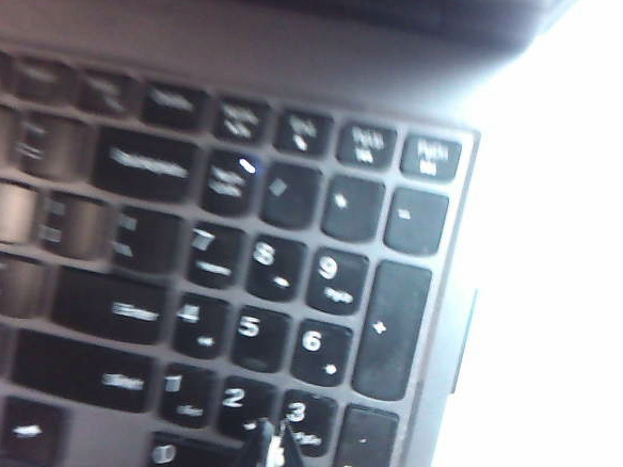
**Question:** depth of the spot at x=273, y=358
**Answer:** 0.122 metres

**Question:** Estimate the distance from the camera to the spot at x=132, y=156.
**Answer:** 0.122 metres

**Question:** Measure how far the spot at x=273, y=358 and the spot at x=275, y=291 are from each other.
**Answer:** 0.017 metres

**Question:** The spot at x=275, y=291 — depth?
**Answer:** 0.121 metres

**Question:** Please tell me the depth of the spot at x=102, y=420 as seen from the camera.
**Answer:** 0.127 metres

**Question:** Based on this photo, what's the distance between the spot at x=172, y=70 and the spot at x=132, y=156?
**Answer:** 0.023 metres

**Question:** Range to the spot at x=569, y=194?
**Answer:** 0.135 metres

